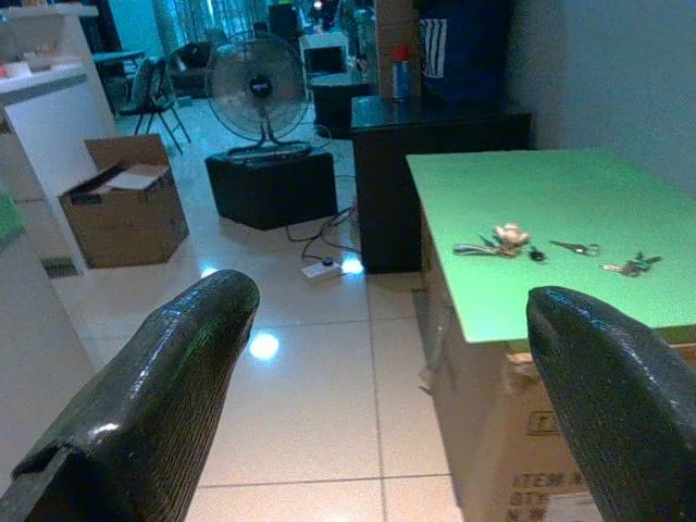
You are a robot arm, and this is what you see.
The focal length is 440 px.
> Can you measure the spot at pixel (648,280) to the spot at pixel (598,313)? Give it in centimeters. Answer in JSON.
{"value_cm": 57.3}
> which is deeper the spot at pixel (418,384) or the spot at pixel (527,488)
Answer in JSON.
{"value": "spot at pixel (418,384)"}
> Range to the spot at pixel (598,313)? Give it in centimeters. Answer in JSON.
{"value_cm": 8.0}
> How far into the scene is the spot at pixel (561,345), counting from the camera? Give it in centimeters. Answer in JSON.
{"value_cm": 8.7}
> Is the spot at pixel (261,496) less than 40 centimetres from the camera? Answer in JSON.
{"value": false}
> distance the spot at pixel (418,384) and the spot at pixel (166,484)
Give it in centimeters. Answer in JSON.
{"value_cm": 108.5}
